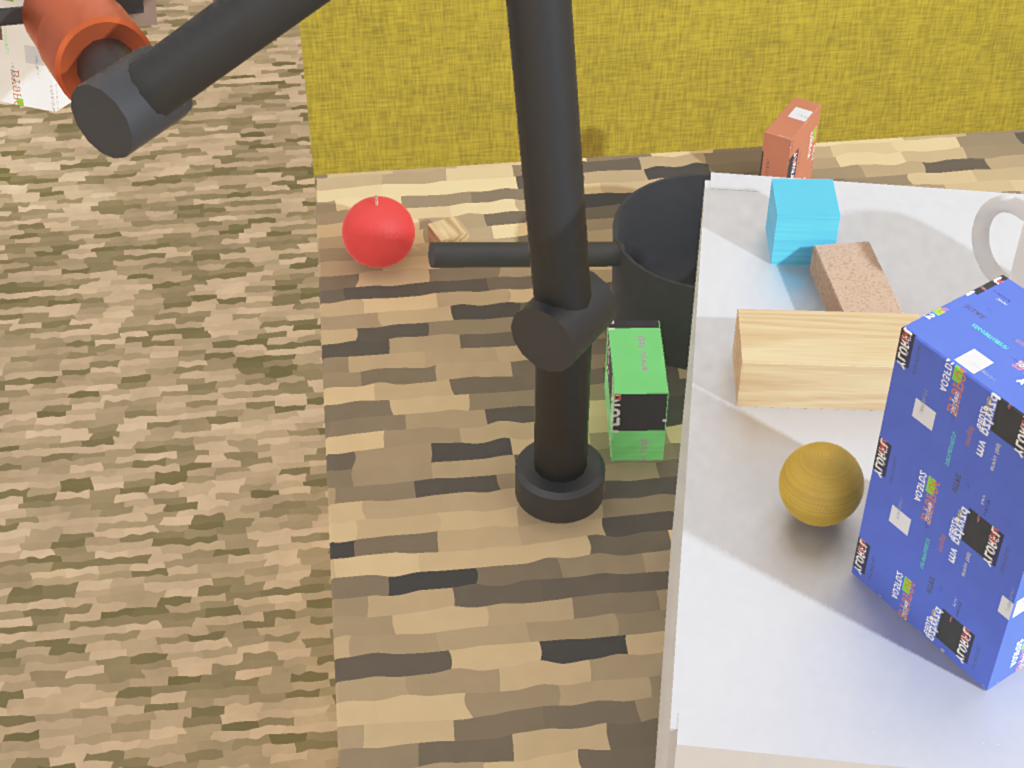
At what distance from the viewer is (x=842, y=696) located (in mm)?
769

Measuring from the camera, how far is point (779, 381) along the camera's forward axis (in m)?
0.90

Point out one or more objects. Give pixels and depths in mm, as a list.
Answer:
- block [815,358]: 895 mm
- box [636,390]: 1337 mm

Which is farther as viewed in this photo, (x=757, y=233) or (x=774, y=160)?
(x=774, y=160)

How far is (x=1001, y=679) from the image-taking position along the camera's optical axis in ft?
2.54

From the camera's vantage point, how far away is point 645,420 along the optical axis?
135.5 cm

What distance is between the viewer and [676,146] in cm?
206.8

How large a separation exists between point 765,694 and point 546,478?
562mm

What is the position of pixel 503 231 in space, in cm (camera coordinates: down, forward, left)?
(-14.9, 162.2, 0.8)

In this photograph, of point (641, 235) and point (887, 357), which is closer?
point (887, 357)

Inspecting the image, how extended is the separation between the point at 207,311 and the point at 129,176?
0.39m

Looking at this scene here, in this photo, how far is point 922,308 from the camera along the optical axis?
97.8 centimetres

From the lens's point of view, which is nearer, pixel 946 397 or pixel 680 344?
pixel 946 397

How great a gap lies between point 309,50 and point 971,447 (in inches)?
53.13

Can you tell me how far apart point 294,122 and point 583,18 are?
3.434 ft

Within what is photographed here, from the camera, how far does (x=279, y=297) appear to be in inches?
99.14

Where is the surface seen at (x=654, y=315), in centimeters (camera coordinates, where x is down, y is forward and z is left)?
(-6.0, 144.6, -12.4)

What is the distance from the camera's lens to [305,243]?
2.62 m
